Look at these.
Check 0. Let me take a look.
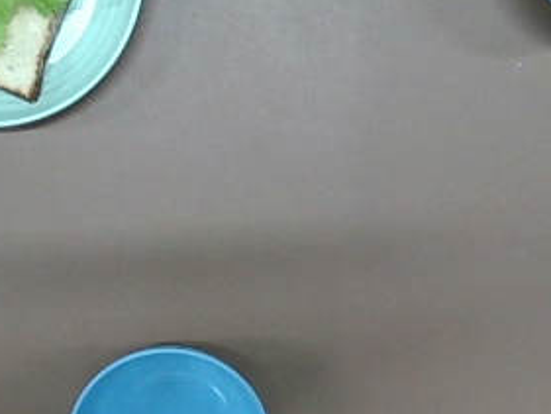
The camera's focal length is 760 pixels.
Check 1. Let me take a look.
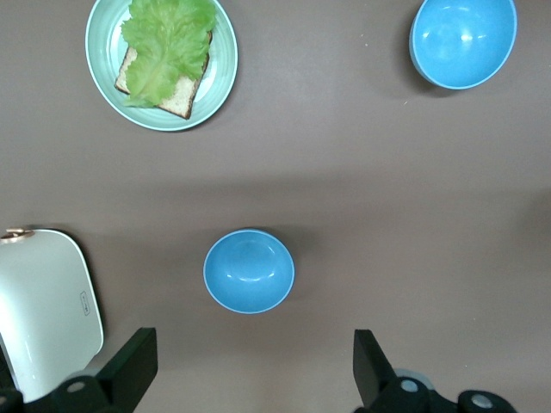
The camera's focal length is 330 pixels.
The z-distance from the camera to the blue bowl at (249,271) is 21.4 in.
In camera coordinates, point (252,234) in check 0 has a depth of 20.4 in.
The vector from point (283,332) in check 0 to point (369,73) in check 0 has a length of 7.2 in.
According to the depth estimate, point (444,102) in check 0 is 20.3 in from the camera.
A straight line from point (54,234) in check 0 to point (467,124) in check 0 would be 11.2 in long.
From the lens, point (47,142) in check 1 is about 19.0 in away.
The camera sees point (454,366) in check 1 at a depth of 23.9 in.
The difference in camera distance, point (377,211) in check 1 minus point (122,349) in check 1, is 15.6 in.
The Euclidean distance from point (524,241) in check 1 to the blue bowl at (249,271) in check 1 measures 17.9 in.
